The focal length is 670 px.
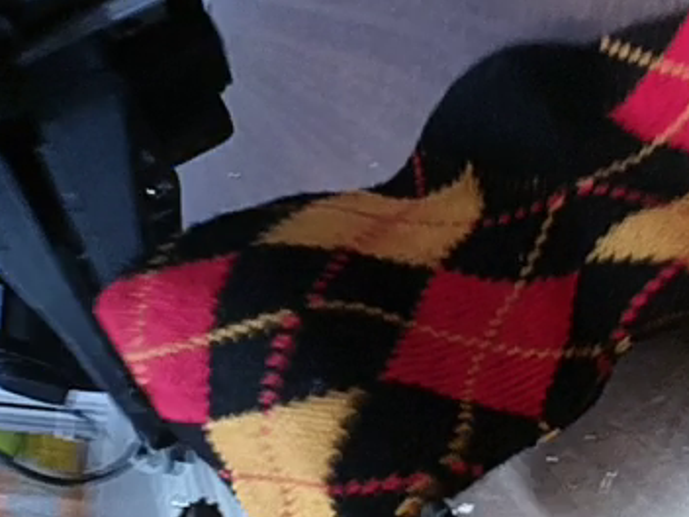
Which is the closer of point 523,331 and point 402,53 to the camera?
point 523,331

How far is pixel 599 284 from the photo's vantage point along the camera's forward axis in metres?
0.122

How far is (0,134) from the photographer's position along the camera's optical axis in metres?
0.128

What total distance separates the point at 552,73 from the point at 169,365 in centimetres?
11.2

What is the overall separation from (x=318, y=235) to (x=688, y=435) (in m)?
0.089

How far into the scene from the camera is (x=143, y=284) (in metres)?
0.126

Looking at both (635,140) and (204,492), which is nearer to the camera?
(635,140)

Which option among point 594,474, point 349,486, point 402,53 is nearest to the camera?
point 349,486

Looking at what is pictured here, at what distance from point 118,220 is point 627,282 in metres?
0.101

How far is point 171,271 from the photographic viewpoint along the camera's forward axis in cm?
12.6

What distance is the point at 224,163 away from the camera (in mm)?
416

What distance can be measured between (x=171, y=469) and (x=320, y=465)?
1.252 ft

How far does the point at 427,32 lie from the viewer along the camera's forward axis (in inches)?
8.83

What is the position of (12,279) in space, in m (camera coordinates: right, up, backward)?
(-0.071, -0.006, -0.130)

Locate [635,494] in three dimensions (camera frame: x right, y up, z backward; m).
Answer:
(0.065, -0.054, -0.134)

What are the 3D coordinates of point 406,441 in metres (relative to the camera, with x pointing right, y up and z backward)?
(0.010, -0.029, -0.103)

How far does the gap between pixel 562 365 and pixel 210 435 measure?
69 mm

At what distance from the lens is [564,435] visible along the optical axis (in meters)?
0.156

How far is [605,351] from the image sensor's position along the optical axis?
0.122 meters

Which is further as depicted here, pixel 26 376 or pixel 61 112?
pixel 26 376

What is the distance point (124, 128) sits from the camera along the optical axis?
0.130 meters

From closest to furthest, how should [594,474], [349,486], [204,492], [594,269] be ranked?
[349,486], [594,269], [594,474], [204,492]

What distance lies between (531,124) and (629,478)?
8.5 cm
